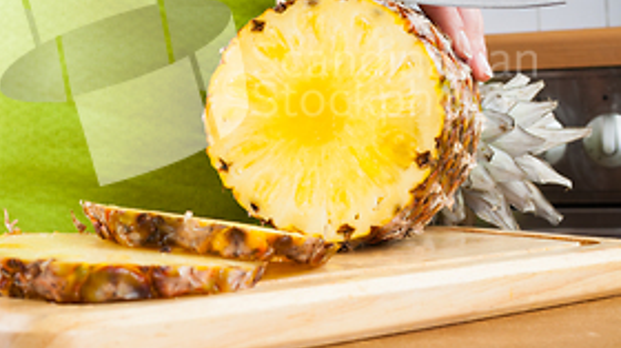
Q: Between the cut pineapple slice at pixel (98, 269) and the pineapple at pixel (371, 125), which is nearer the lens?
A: The cut pineapple slice.
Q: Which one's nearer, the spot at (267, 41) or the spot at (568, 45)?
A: The spot at (267, 41).
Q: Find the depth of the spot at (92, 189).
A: 783 millimetres.
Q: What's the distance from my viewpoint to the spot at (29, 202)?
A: 781 millimetres.
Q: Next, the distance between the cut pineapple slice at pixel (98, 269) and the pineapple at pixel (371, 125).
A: 203 millimetres.
